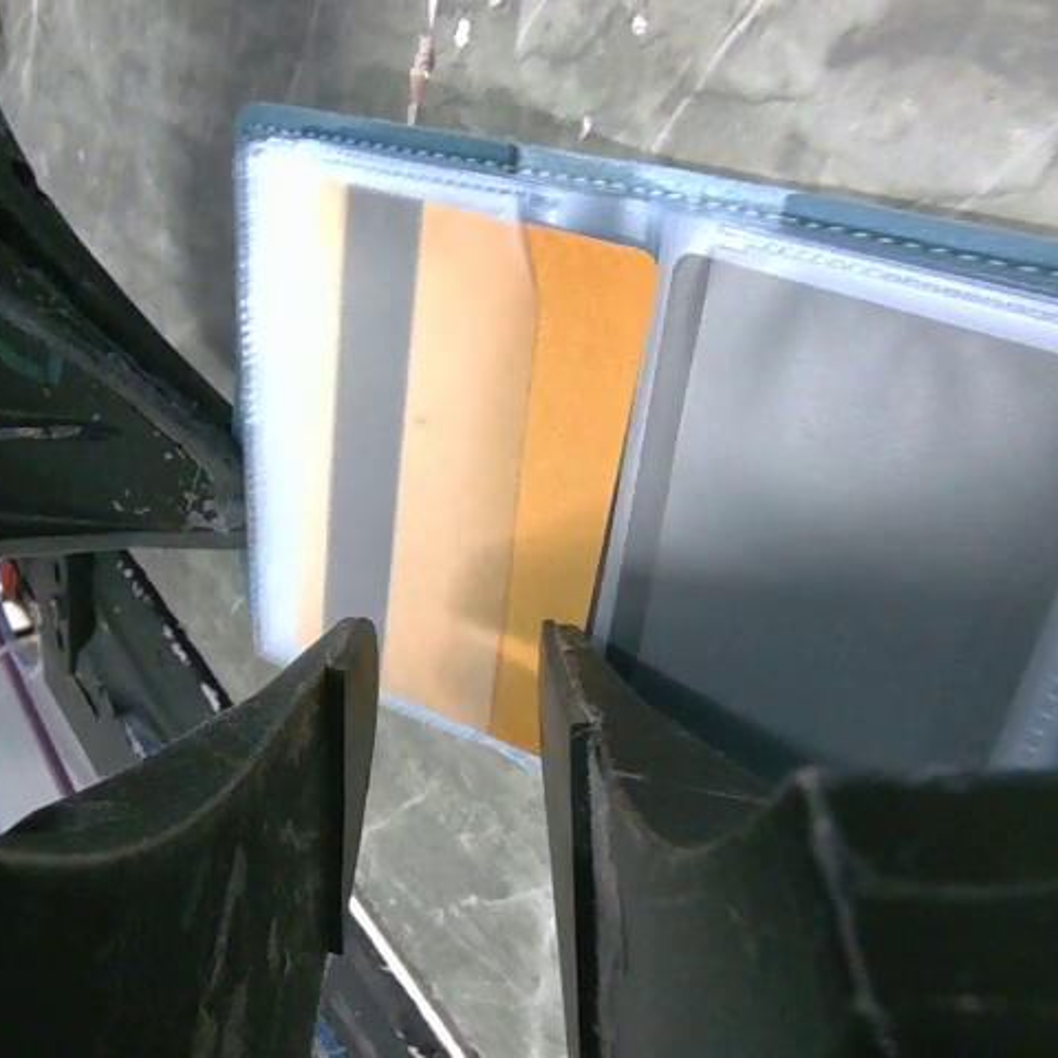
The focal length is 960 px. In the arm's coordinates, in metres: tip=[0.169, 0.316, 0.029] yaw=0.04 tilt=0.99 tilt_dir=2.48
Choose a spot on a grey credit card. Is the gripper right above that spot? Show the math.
Grey credit card: at (889, 508)
Going straight down, the gripper lands at: (504, 628)
Gap right in the picture ≈ 0.058 m
Gap up in the picture ≈ 0.033 m
Picture right, in the arm's axes = (cos(yaw), sin(yaw)) = (cos(0.04), sin(0.04)) = (0.999, 0.040)
Picture up, in the arm's axes = (-sin(yaw), cos(yaw)) = (-0.040, 0.999)
Move = gap right × picture right + gap up × picture up = 0.058 × (0.999, 0.040) + 0.033 × (-0.040, 0.999) = (0.057, 0.035) m
New position = tip + move = (0.169, 0.316) + (0.057, 0.035) = (0.226, 0.351) m
Length of the move = √(0.057² + 0.035²) = 0.067 m
Lined up (within 0.02 m)? 0.067 ≥ 0.02, so no
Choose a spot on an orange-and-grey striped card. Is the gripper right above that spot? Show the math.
Orange-and-grey striped card: at (470, 463)
Going straight down, the gripper lands at: (504, 628)
Gap right in the picture ≈ -0.006 m
Gap up in the picture ≈ 0.026 m
Picture right, in the arm's axes = (cos(yaw), sin(yaw)) = (cos(0.04), sin(0.04)) = (0.999, 0.040)
Picture up, in the arm's axes = (-sin(yaw), cos(yaw)) = (-0.040, 0.999)
Move = gap right × picture right + gap up × picture up = -0.006 × (0.999, 0.040) + 0.026 × (-0.040, 0.999) = (-0.007, 0.026) m
New position = tip + move = (0.169, 0.316) + (-0.007, 0.026) = (0.162, 0.342) m
Length of the move = √((-0.007)² + 0.026²) = 0.027 m
Lined up (within 0.02 m)? 0.027 ≥ 0.02, so no
